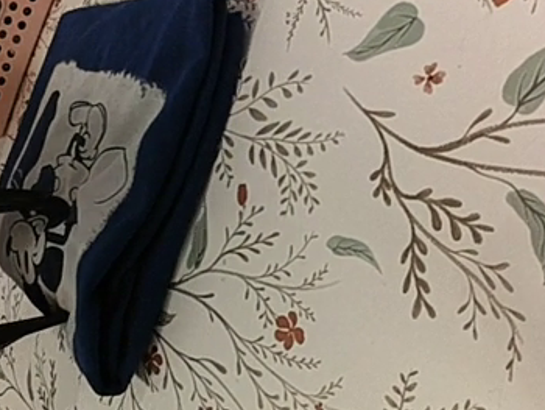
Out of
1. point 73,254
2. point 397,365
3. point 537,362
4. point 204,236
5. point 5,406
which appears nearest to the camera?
point 537,362

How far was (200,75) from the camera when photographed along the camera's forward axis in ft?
0.759

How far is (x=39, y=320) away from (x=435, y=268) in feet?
0.708

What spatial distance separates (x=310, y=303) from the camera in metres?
0.188

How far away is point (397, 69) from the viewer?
0.179 metres

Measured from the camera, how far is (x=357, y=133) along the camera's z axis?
7.38 inches

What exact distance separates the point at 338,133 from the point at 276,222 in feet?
0.139

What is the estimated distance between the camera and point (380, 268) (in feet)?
0.560

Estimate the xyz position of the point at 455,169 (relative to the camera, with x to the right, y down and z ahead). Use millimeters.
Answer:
(57, -11, 158)

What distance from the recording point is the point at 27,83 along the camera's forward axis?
0.471 m

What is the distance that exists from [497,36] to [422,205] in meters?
0.059

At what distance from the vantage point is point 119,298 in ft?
0.792

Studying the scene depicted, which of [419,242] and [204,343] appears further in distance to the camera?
[204,343]

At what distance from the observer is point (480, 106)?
0.155 m

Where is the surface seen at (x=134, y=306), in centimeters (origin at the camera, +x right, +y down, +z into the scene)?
(-6.5, 4.8, 24.3)

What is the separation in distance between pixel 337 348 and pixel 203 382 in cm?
7.2

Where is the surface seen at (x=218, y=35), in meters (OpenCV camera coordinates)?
(-0.024, -0.078, 0.234)

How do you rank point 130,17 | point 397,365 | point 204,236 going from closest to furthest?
point 397,365
point 204,236
point 130,17

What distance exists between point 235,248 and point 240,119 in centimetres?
5.8

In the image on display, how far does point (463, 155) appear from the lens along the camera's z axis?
15.7 centimetres

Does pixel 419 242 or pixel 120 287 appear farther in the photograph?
pixel 120 287

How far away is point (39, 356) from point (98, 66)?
20.3cm

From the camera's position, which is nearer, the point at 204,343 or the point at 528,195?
the point at 528,195
